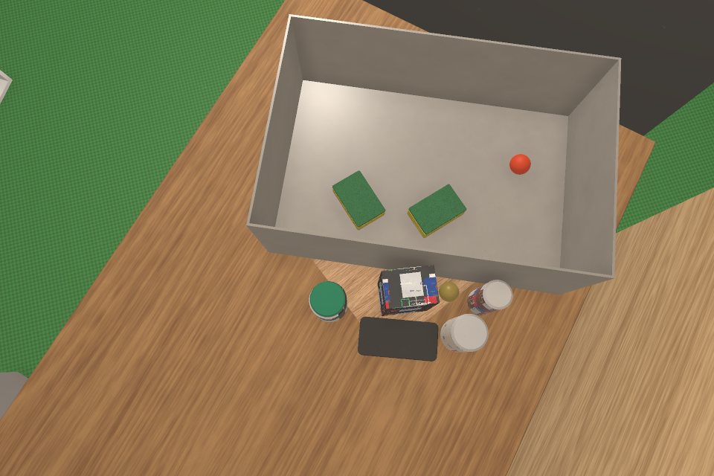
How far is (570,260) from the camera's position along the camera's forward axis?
38.79 inches

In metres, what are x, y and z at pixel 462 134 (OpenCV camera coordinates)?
(0.231, -0.226, 1.098)

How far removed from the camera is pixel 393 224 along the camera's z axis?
1.051 metres

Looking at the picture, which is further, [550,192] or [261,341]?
[550,192]

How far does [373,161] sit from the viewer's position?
1083mm

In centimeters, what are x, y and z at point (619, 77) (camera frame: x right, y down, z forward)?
(46.2, -28.3, 88.9)

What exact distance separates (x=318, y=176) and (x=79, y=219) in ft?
4.354

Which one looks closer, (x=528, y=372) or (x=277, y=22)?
(x=528, y=372)

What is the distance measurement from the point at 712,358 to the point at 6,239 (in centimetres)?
223.6

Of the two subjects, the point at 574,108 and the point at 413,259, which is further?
the point at 574,108

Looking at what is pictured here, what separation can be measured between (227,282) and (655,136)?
6.107 feet

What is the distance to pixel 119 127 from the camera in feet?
6.698

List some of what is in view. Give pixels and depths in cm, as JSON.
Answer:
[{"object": "can", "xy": [464, 333], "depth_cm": 88.4}, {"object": "box", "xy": [407, 290], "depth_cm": 86.3}]

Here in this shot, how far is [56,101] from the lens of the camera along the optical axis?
81.35 inches

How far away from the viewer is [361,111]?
1.109m

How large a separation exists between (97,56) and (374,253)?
1.834 metres

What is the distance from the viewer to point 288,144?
3.512 feet

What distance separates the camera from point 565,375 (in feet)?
4.578
